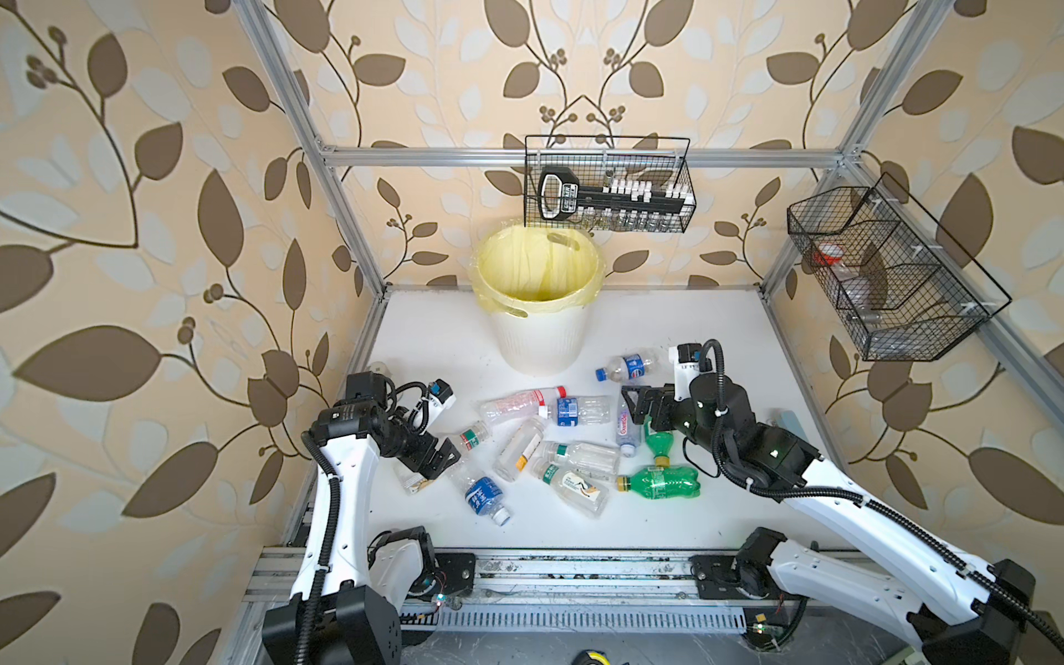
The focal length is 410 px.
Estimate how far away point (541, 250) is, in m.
1.004
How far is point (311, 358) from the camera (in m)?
0.935
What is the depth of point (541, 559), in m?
0.781
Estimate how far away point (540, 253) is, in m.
1.012
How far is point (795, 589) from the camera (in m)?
0.603
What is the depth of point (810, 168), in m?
0.966
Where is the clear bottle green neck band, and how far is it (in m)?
(596, 462), 0.877 m
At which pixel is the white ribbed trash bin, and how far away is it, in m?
(550, 342), 0.924 m
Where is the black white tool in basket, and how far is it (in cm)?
(562, 197), 85.4 cm
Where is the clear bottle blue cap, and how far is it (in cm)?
(637, 365), 99.2 cm
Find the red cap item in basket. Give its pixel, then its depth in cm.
(829, 253), 81.7 cm
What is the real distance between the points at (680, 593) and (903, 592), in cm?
34.8
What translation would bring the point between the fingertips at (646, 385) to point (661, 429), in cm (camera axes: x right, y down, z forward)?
0.1, 5.6, -9.5
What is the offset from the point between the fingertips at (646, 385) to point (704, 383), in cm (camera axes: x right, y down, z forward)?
3.6, -2.9, -18.6
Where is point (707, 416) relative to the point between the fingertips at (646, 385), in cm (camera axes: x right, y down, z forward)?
3.1, 1.1, -21.0
